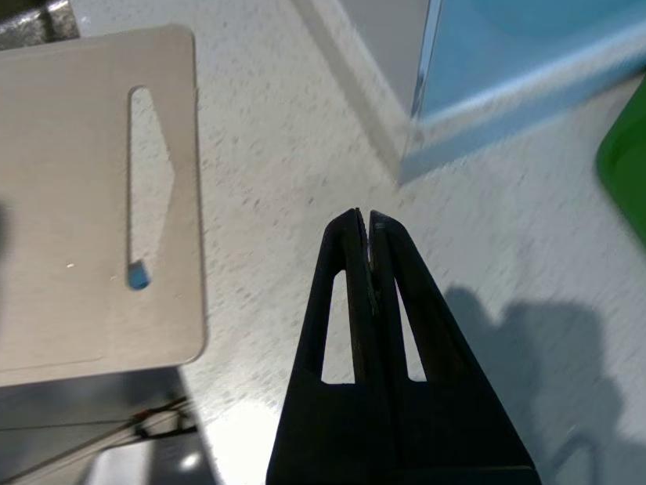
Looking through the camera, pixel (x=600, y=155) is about 12.9 in away.
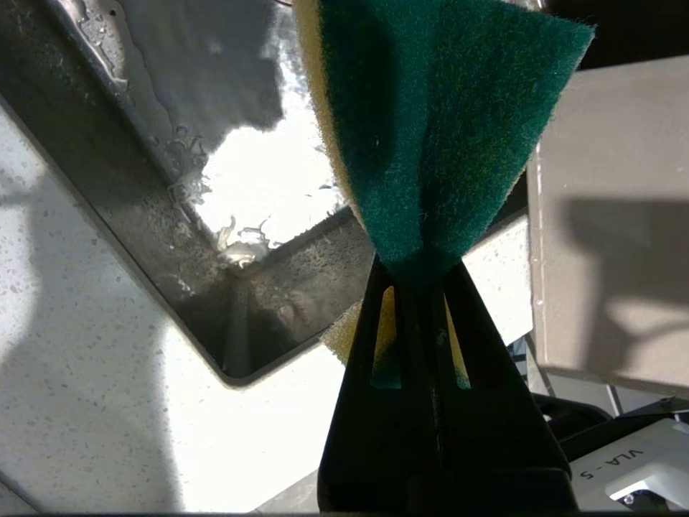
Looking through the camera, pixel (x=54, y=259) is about 11.9 in away.
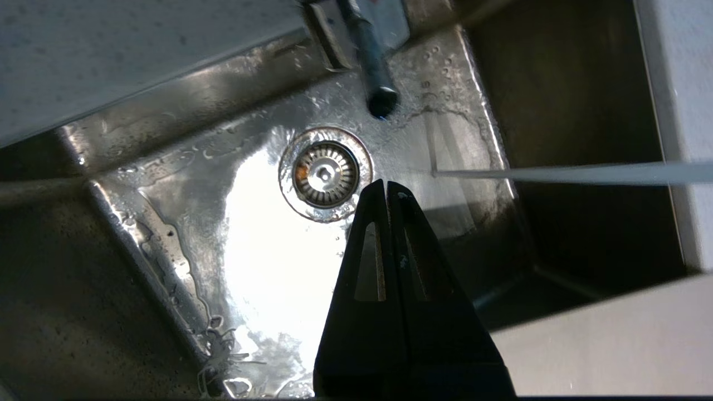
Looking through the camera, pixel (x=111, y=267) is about 14.6 in away.
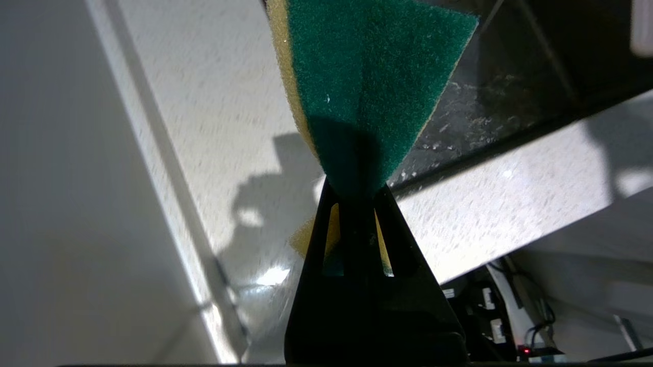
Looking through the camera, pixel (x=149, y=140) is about 12.7 in away.
